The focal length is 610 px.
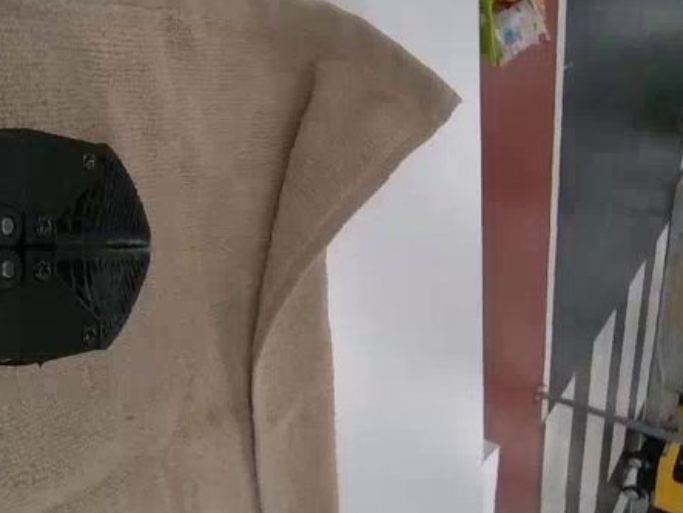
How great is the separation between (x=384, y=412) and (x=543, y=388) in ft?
11.168

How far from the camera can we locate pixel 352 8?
1.048 feet

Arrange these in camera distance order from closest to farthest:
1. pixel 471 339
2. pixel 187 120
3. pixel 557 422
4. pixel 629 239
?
pixel 187 120 < pixel 471 339 < pixel 557 422 < pixel 629 239

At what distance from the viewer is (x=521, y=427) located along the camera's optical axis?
134.66 inches

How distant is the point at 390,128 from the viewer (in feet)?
0.870

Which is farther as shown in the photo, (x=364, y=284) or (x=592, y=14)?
(x=592, y=14)

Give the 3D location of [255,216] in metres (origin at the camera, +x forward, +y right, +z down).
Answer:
(0.271, -0.038, -0.018)

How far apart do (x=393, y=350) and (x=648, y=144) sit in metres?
4.911

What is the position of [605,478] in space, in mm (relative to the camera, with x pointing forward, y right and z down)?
(5912, 2593, 2187)

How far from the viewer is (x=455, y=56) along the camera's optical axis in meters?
0.408

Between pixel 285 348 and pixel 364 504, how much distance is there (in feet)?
0.664

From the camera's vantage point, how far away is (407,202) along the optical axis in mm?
400

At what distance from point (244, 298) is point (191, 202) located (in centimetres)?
5.3

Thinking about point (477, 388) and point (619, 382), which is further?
point (619, 382)

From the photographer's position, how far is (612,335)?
4.829 metres

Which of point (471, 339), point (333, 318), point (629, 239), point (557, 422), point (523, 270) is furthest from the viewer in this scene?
point (629, 239)

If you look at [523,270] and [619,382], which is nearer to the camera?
[523,270]

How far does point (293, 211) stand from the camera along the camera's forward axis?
27.2 centimetres

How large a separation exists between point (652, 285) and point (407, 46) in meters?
6.270

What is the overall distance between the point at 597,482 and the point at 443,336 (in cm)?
594.8

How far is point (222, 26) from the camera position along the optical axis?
0.783 ft

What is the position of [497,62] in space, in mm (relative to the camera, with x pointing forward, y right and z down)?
(1821, 474, -592)

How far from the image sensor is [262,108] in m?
0.262
